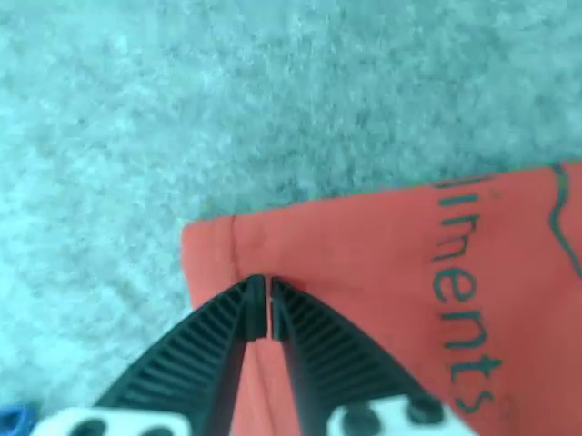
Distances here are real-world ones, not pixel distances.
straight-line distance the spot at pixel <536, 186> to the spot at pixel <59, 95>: 155 mm.
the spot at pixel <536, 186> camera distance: 122 mm.
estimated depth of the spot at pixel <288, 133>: 136 mm.
